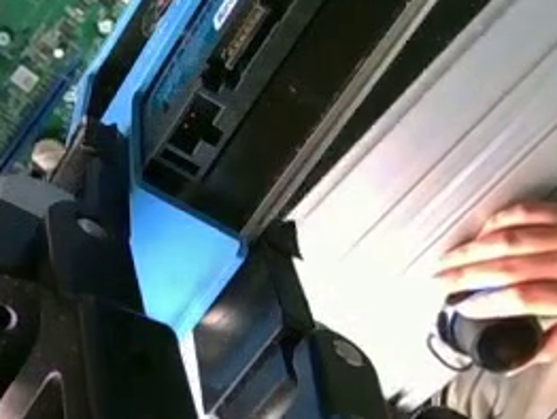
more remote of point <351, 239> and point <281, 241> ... point <351, 239>
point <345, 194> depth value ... 552 mm
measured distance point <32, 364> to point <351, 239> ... 478 mm
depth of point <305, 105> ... 145 mm
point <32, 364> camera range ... 96 mm
